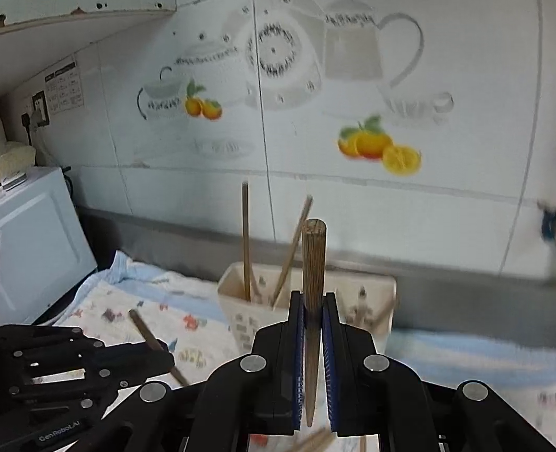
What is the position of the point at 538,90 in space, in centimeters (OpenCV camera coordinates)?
(27.4, -14.6, 23.7)

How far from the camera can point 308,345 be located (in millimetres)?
117

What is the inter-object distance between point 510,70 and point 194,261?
54.9cm

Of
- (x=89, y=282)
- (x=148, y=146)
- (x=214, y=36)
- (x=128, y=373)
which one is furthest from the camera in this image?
(x=89, y=282)

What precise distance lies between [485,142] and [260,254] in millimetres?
343

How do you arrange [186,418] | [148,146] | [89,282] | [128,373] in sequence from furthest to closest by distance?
1. [89,282]
2. [148,146]
3. [128,373]
4. [186,418]

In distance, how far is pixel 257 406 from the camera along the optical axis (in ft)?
0.227

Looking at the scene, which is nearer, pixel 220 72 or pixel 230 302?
pixel 230 302

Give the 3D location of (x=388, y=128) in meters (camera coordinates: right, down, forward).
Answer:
(0.125, -0.111, 0.339)

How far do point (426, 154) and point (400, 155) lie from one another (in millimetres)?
30

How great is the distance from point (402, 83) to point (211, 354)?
44.2 centimetres

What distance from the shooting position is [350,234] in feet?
1.411

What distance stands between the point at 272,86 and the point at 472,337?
445 mm

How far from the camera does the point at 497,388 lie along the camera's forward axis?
31.4 cm

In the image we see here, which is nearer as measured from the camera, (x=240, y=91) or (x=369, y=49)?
(x=369, y=49)

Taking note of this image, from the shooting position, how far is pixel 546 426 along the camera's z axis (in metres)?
0.238

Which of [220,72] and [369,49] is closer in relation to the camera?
[369,49]

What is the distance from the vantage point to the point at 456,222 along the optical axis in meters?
0.356

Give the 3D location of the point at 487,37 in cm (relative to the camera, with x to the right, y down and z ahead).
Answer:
(21.2, -19.7, 23.8)

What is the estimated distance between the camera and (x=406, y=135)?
334 mm

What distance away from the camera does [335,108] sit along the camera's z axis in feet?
1.161

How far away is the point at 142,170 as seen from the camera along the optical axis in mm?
548

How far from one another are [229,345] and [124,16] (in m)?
0.483
